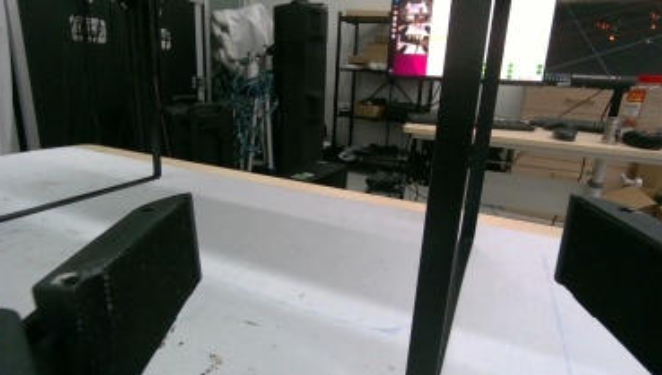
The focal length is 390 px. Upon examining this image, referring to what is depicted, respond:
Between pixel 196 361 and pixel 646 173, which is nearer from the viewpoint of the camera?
pixel 196 361

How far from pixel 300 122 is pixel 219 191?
2.089 m

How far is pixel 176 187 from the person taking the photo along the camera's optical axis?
43.7 centimetres

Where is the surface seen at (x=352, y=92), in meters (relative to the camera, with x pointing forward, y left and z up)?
(3.370, -0.189, 0.824)

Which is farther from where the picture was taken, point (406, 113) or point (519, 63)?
point (406, 113)

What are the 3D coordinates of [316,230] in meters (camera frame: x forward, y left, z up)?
(0.342, 0.012, -0.037)

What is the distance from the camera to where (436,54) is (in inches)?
60.63

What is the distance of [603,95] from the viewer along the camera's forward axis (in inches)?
78.66

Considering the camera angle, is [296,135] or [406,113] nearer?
[296,135]

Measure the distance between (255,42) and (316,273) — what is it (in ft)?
7.772

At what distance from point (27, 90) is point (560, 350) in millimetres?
1739

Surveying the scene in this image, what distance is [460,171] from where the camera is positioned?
0.127 metres

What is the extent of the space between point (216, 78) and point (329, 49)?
3.990ft

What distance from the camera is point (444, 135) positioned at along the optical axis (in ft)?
0.415

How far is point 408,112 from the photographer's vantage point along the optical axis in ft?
9.621

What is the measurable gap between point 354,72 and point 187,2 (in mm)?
1581

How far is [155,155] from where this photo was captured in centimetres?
46.7

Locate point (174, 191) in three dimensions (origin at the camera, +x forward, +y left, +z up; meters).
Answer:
(0.428, 0.170, -0.004)

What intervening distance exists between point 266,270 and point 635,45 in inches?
61.78

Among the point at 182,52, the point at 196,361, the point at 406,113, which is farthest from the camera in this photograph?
the point at 406,113

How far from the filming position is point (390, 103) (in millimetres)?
3111

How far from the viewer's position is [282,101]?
249.7cm

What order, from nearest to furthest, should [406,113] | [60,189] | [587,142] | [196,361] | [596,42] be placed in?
[196,361]
[60,189]
[587,142]
[596,42]
[406,113]
